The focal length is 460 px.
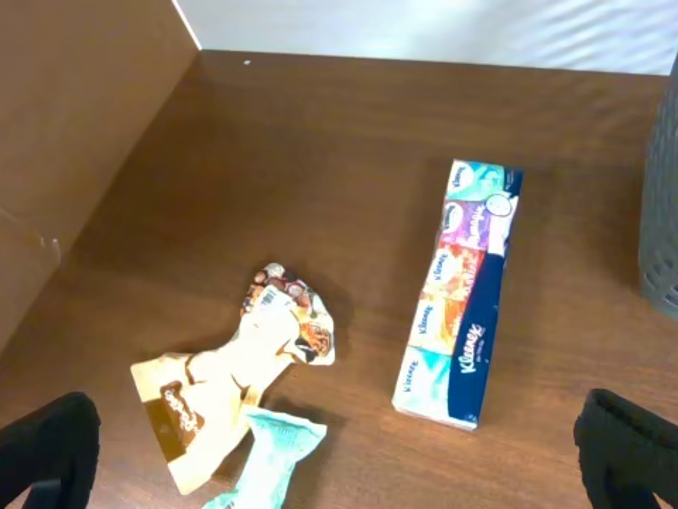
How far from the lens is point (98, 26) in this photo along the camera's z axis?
0.63 m

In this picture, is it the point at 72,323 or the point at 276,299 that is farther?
the point at 72,323

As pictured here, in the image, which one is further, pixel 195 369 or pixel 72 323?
pixel 72 323

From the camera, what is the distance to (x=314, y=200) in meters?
0.59

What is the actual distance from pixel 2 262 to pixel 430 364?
530 mm

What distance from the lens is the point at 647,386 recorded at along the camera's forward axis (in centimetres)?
39.8

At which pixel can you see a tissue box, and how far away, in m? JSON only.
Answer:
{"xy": [459, 294], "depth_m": 0.423}

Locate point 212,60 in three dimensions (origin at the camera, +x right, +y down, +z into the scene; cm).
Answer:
(-21.5, -33.1, 78.9)

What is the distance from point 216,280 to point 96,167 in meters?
0.27

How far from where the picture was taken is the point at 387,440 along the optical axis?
0.43 meters

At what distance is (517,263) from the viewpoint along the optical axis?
483 millimetres

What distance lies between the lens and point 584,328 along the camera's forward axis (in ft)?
1.43

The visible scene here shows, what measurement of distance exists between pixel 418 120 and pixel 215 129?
1.006 ft

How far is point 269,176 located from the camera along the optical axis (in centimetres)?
62.8

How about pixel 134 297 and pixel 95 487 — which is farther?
pixel 134 297

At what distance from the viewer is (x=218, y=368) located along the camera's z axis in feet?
1.57

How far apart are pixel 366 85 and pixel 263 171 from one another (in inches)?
7.84

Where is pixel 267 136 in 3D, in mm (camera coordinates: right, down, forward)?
(-102, -170, 666)
